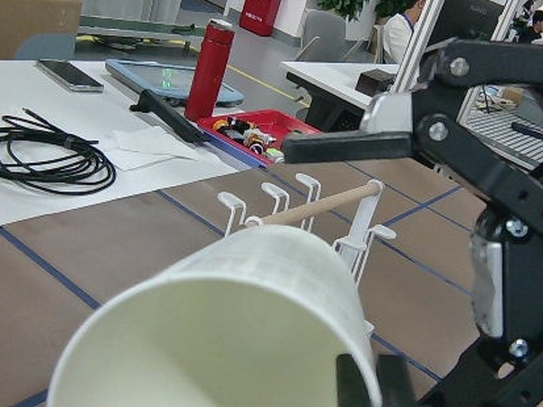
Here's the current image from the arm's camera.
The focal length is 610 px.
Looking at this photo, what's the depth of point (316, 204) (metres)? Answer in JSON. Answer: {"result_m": 0.591}
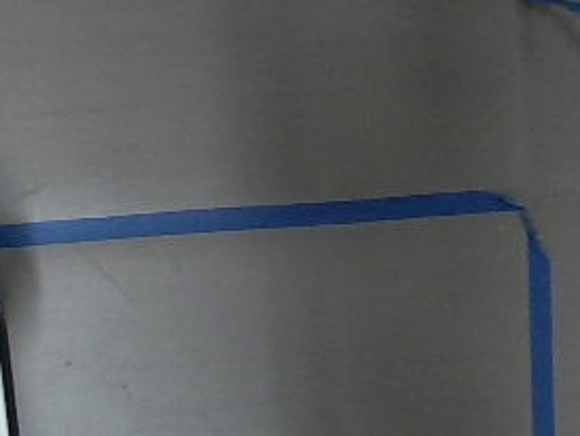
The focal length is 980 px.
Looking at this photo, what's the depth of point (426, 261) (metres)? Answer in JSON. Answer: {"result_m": 0.429}
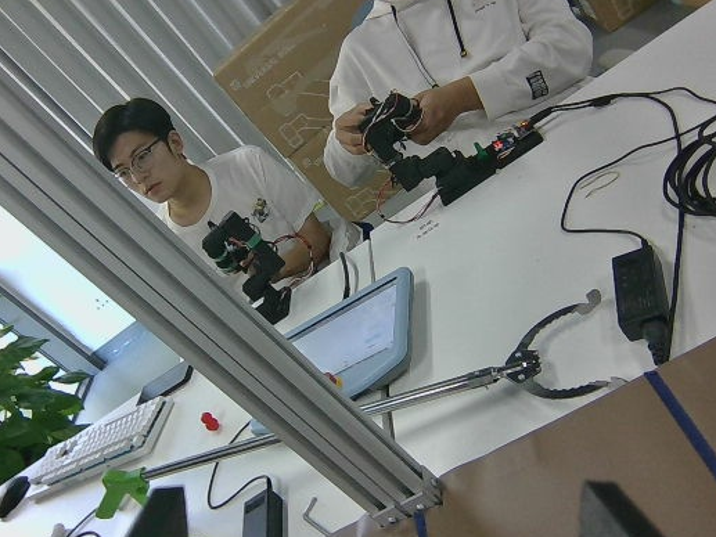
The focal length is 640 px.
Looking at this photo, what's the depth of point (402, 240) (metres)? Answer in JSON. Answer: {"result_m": 1.152}
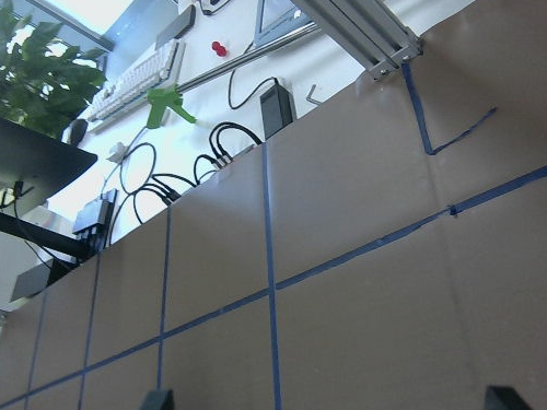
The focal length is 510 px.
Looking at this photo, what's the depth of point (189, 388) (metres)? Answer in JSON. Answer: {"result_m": 0.690}
